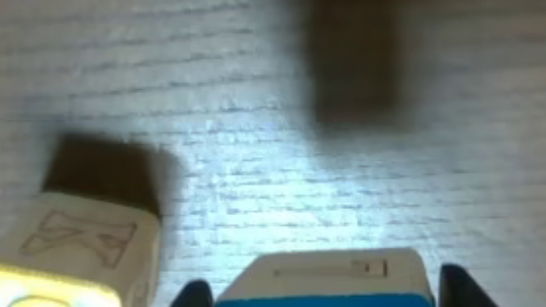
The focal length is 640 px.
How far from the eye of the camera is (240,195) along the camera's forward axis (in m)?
0.151

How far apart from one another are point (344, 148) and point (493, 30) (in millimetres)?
41

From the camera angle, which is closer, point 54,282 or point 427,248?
point 54,282

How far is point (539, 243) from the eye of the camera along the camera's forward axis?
0.148 metres

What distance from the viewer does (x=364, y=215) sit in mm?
149

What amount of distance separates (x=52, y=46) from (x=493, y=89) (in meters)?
0.096

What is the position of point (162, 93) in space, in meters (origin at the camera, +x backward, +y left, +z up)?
(-0.142, 0.024, 0.013)

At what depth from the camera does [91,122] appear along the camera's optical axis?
147 millimetres

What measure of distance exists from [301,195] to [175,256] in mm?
36

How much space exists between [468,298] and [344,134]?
6.4 centimetres

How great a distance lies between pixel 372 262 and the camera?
0.103m

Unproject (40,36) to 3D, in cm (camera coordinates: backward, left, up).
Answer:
(-13.9, 5.0, 2.6)

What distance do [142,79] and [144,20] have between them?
13mm

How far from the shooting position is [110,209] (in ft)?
0.492

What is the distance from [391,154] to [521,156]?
0.029 m

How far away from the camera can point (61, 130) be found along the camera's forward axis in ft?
0.487

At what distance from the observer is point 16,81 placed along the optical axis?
0.144 metres

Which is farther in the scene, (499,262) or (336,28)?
(499,262)

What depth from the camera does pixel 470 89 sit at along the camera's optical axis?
0.133 m

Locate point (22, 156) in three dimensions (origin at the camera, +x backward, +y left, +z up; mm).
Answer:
(-152, 58, 0)
